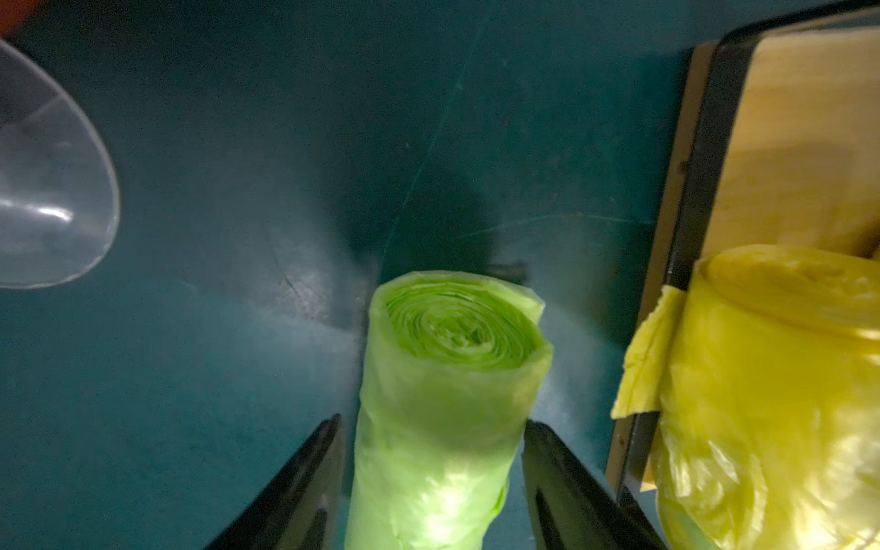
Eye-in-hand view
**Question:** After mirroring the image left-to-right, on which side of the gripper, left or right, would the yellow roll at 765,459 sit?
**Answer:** left

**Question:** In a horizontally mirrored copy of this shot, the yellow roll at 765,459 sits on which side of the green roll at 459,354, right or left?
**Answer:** left

